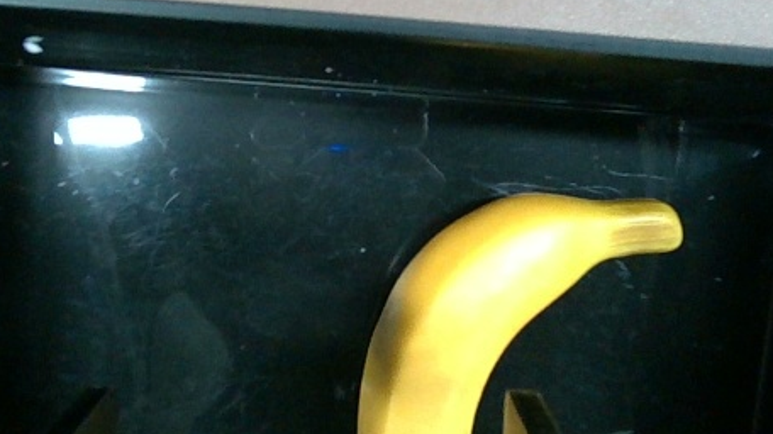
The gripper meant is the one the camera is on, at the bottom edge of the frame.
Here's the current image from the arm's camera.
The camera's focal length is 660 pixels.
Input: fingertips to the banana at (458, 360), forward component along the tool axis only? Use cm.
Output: 3.5 centimeters
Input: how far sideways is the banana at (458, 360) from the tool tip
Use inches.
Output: 1.7 inches to the right
